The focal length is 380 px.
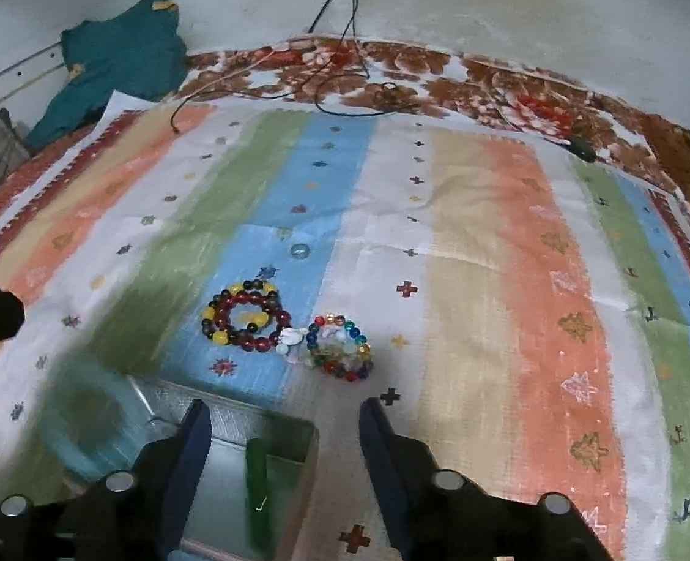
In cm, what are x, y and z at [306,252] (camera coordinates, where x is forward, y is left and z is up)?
(40.2, 4.1, 3.1)

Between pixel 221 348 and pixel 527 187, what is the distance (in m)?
0.494

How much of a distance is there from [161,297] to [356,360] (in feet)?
0.676

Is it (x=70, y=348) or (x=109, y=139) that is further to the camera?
(x=109, y=139)

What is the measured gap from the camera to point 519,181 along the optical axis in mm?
537

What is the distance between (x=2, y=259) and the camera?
1.301 feet

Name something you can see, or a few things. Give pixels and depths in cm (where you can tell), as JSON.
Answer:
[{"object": "green bangle", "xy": [259, 490]}, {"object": "floral blanket", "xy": [476, 79], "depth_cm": 78.3}, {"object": "small glass bead", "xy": [300, 251]}, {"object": "teal garment", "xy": [115, 55], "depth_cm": 76.7}, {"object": "striped cloth", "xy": [506, 288], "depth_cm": 37.4}]

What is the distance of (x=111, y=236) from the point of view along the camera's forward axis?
0.420m

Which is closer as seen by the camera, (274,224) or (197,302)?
(197,302)

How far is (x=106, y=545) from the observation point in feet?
0.152

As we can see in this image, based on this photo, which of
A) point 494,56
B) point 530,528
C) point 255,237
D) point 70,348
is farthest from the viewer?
point 494,56

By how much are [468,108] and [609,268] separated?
473 mm

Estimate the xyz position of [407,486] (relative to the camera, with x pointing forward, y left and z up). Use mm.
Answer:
(77, -16, -47)

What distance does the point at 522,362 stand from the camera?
12.34 inches

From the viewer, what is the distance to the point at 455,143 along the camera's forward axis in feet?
2.010

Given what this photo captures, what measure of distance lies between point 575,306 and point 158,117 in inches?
32.98

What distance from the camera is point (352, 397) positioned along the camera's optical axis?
285mm

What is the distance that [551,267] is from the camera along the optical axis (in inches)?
15.82
